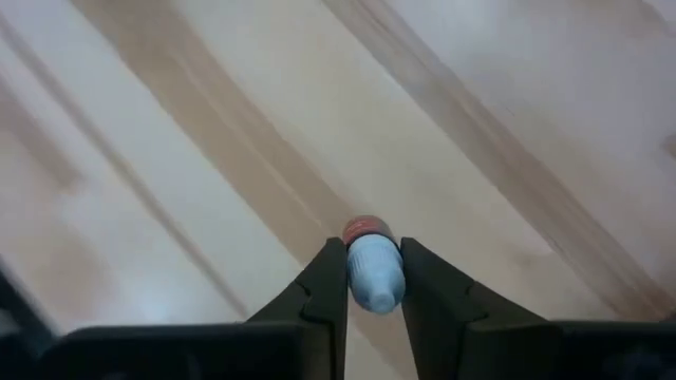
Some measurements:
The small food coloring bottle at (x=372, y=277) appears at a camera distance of 87 millimetres.
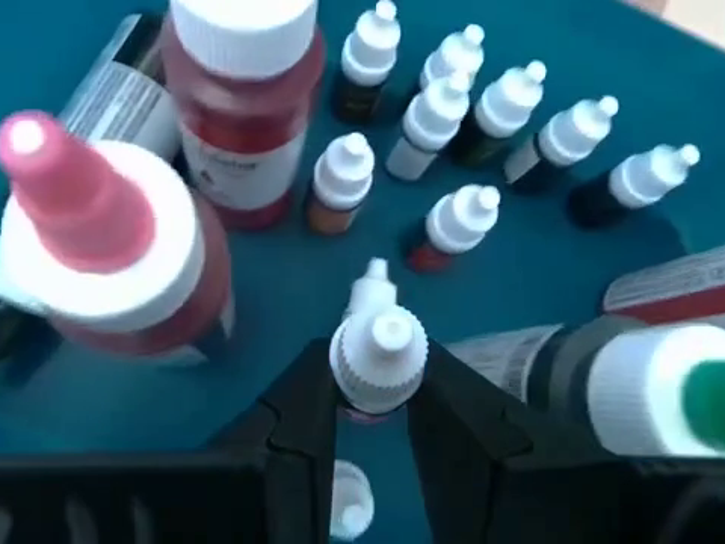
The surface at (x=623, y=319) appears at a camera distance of 107 millimetres.
